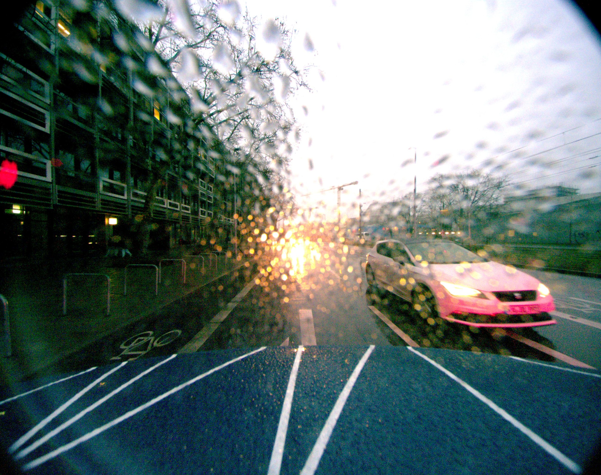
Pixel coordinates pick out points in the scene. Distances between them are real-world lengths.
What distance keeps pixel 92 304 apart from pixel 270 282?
196 inches

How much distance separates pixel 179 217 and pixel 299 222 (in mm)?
42847

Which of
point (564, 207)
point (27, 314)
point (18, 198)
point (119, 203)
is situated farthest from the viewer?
point (564, 207)

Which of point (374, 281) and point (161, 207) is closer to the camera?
point (374, 281)

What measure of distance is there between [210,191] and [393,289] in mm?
32698

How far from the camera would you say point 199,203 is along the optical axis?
2846 cm

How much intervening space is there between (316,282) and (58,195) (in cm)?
1465

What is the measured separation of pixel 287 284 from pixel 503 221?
5511 centimetres

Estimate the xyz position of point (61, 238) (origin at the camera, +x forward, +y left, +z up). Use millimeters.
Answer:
(15820, 18025, 79)

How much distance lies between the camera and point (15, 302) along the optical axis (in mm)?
5459

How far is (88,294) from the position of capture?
6.44 meters

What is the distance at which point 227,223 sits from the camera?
40102 millimetres

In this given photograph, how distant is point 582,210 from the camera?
3072cm

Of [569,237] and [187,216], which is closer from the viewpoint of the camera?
[187,216]

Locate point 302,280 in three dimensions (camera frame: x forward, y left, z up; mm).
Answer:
(8079, -32, -1557)

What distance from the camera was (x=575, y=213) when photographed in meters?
31.5

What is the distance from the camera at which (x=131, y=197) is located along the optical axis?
16.3 m

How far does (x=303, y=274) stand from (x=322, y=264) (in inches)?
121

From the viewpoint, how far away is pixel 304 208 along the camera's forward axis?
63.1 meters

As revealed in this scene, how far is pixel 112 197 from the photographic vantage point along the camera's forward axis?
14633mm

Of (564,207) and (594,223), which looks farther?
(564,207)

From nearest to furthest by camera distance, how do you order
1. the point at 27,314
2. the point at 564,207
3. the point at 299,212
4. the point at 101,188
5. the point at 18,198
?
the point at 27,314, the point at 18,198, the point at 101,188, the point at 564,207, the point at 299,212

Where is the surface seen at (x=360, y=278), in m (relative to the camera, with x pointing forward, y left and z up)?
(8.08, -2.24, -1.48)
